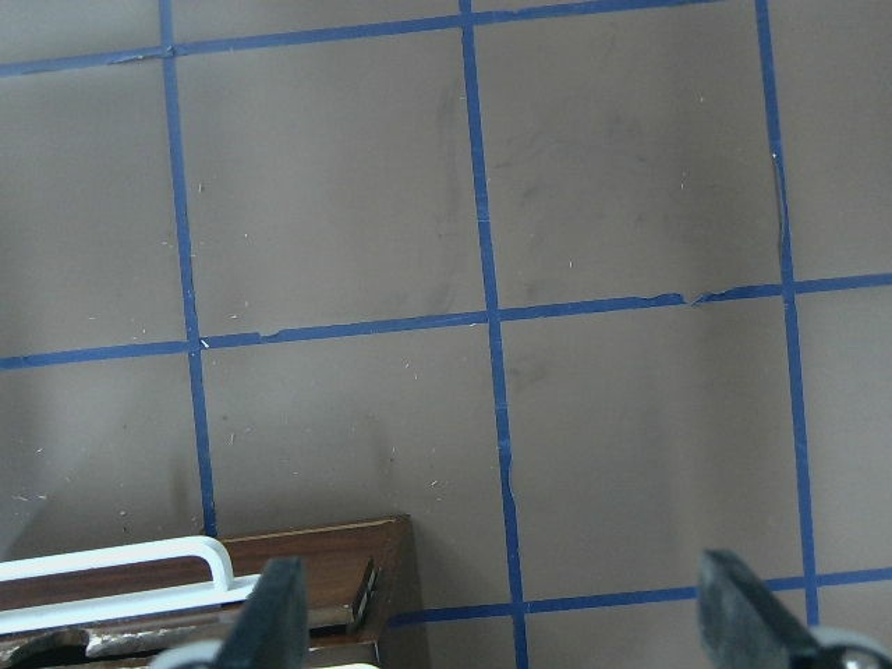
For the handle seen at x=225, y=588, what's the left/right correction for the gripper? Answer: 15.1 centimeters left
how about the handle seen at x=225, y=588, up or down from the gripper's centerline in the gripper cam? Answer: down
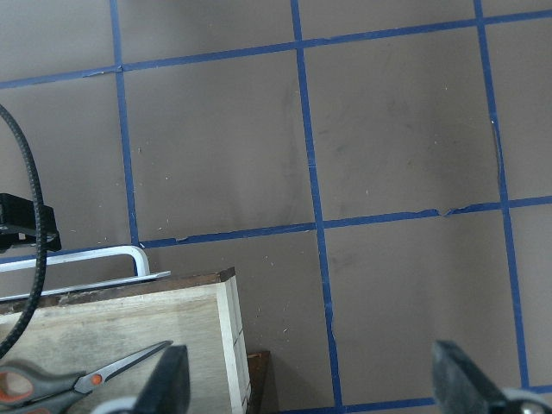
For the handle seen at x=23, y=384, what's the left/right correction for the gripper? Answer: 27.0 centimeters left
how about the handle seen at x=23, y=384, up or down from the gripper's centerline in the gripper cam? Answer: down
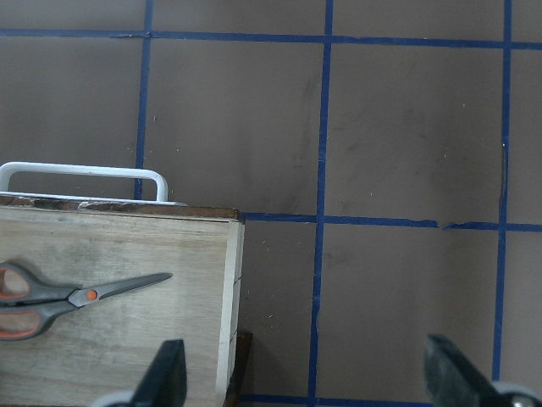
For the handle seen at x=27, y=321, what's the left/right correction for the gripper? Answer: 26.5 centimeters left
